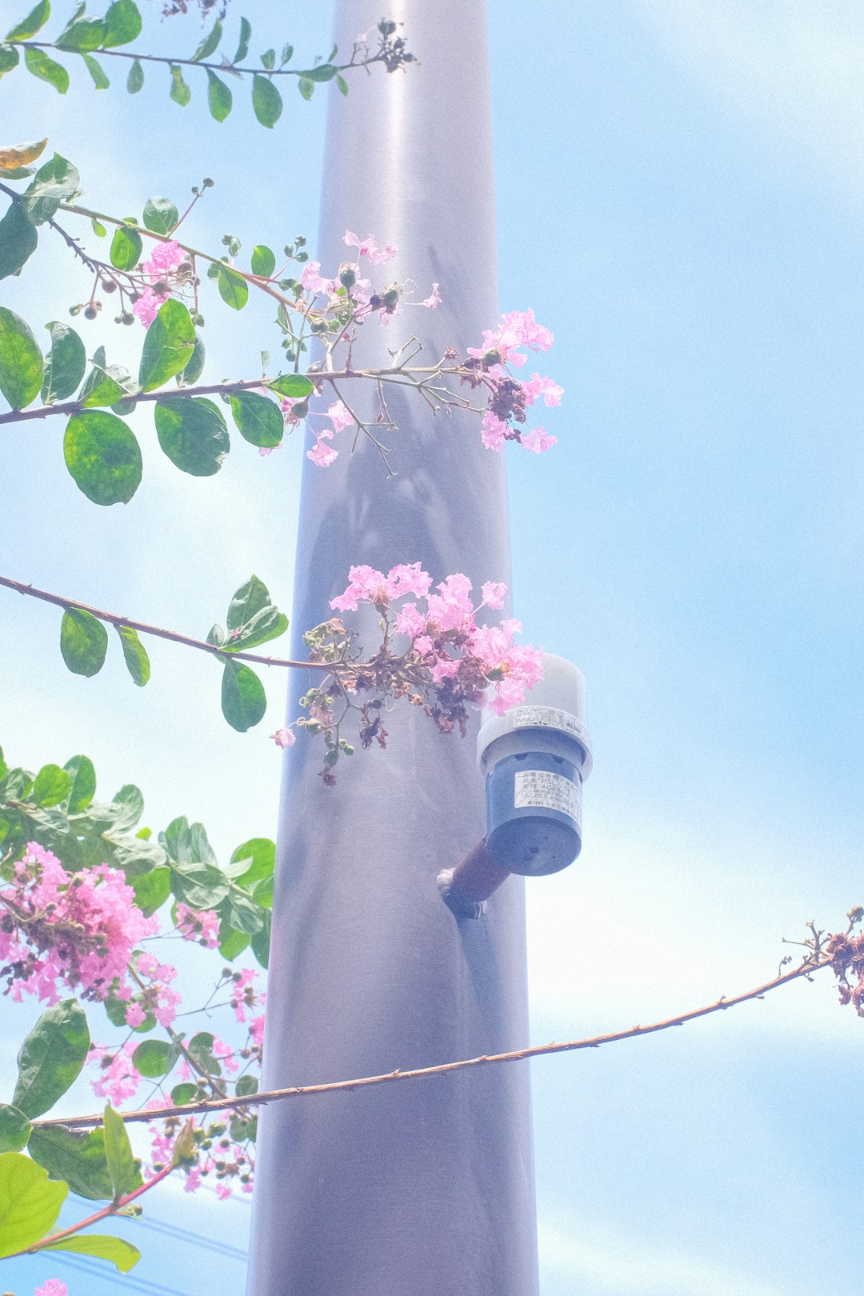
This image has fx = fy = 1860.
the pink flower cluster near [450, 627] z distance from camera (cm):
108
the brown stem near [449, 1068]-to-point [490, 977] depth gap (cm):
18
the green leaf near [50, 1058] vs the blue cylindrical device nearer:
green leaf
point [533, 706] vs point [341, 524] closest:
point [533, 706]
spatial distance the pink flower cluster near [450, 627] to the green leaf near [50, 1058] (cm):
35
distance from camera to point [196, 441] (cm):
106
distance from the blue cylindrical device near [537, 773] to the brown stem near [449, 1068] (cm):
21
